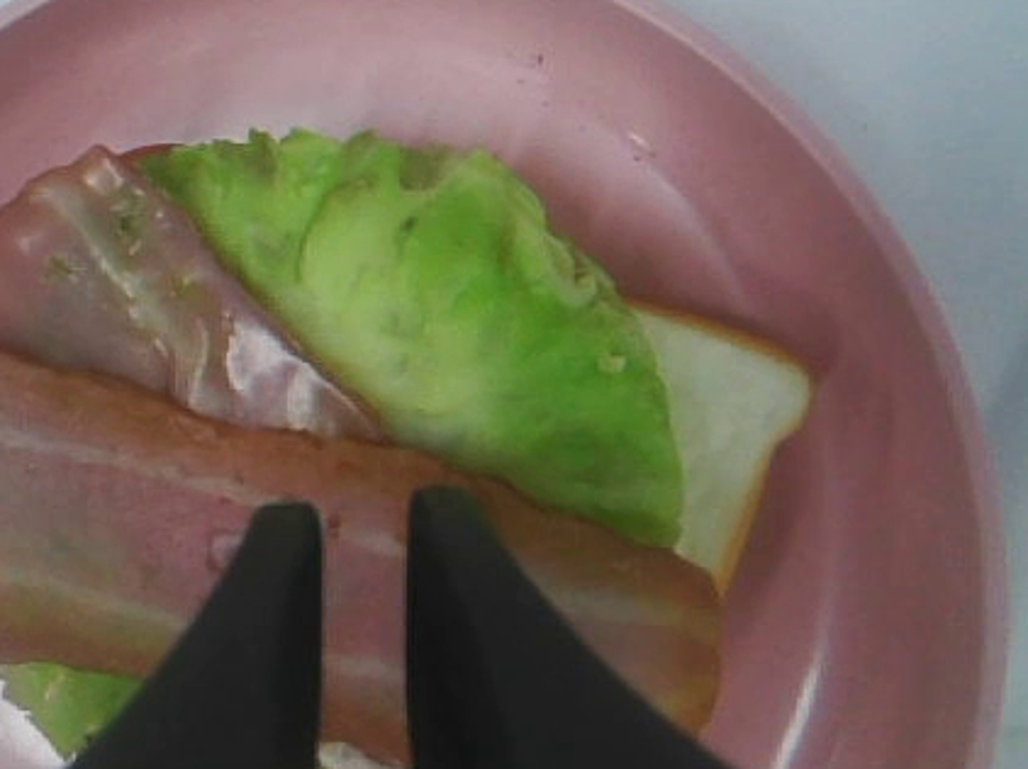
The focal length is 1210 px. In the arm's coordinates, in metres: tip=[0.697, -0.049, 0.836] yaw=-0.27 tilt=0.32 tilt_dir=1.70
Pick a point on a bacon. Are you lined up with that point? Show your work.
Bacon: pixel (62, 514)
Going straight down, the gripper lands at: (385, 443)
Error right in the picture: about -0.051 m
Error up in the picture: about -0.013 m
Picture right, in the arm's axes = (cos(yaw), sin(yaw)) = (cos(-0.27), sin(-0.27)) = (0.964, -0.267)
Picture up, in the arm's axes = (-sin(yaw), cos(yaw)) = (0.267, 0.964)
Move = error right * picture right + error up * picture up = -0.051 * (0.964, -0.267) + (-0.013) * (0.267, 0.964) = (-0.053, 0.001) m
New position = tip + move = (0.697, -0.049) + (-0.053, 0.001) = (0.644, -0.048) m
Length of the move = sqrt((-0.053)^2 + 0.001^2) = 0.053 m
Lined up (within 0.02 m)? 0.053 >= 0.02, so no
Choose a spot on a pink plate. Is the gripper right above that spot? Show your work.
Pink plate: pixel (415, 32)
Going straight down, the gripper lands at: (385, 443)
Error right in the picture: about 0.002 m
Error up in the picture: about 0.066 m
Picture right, in the arm's axes = (cos(yaw), sin(yaw)) = (cos(-0.27), sin(-0.27)) = (0.964, -0.267)
Picture up, in the arm's axes = (-sin(yaw), cos(yaw)) = (0.267, 0.964)
Move = error right * picture right + error up * picture up = 0.002 * (0.964, -0.267) + 0.066 * (0.267, 0.964) = (0.020, 0.063) m
New position = tip + move = (0.697, -0.049) + (0.020, 0.063) = (0.717, 0.014) m
Length of the move = sqrt(0.020^2 + 0.063^2) = 0.066 m
Lined up (within 0.02 m)? 0.066 >= 0.02, so no
